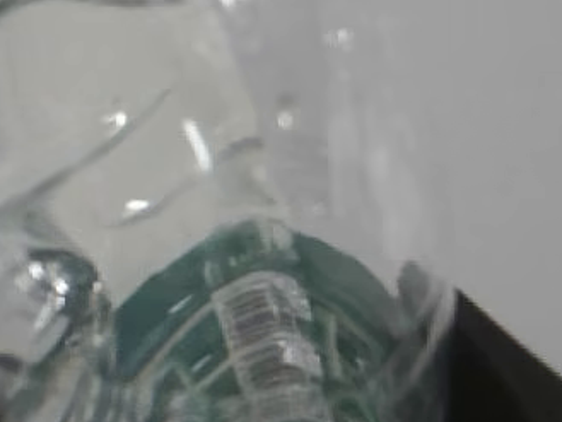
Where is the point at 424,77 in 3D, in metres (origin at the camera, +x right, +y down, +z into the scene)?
(0.060, -0.056, 0.350)

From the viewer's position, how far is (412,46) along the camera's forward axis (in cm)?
35.6

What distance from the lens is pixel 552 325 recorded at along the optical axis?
1.009 ft

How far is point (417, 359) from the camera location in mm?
112

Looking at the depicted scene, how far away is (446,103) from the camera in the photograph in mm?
344

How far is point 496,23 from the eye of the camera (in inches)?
13.65

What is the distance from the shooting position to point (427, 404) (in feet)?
0.354

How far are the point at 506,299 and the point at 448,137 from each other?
0.068 m

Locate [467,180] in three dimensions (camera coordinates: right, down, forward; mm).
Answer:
(72, -12, 334)

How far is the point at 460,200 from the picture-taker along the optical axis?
0.332 meters

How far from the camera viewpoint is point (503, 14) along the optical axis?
0.347m

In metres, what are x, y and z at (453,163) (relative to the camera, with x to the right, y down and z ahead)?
(0.068, -0.019, 0.337)

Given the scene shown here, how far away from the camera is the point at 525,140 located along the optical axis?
1.080ft
